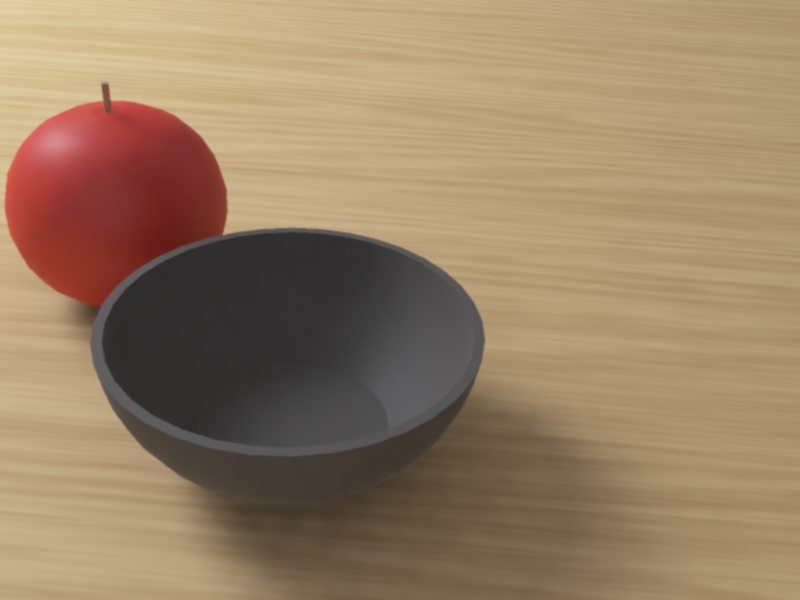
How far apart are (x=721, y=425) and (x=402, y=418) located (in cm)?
10.5

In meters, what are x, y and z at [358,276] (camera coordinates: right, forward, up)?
(-0.014, 0.304, 0.008)

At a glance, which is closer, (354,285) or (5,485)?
(5,485)

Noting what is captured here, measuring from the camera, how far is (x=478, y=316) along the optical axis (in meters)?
0.266

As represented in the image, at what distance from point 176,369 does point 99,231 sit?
2.01 inches

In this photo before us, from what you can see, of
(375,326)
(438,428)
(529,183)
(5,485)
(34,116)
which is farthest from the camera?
(34,116)

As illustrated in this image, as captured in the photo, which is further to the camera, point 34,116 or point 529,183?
point 34,116

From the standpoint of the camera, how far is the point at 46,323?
0.322m

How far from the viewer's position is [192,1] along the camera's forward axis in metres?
0.654

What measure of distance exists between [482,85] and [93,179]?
0.309 metres

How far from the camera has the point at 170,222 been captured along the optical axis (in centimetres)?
29.9

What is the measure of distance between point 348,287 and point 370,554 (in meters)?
0.095

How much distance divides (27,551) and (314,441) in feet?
0.272

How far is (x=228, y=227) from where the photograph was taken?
0.386m

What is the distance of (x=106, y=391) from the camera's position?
0.231 m

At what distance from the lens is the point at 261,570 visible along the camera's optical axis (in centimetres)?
23.8

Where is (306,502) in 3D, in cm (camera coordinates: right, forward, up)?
(-2.4, 23.7, -5.2)

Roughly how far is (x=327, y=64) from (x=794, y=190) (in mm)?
278

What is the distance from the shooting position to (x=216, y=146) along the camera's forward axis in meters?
0.453

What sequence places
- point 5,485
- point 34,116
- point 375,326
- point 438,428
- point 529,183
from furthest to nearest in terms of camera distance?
point 34,116 → point 529,183 → point 375,326 → point 5,485 → point 438,428

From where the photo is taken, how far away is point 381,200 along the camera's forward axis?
1.361 ft

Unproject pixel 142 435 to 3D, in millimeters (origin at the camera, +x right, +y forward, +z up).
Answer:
(-64, 226, -33)

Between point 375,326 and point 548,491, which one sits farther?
point 375,326
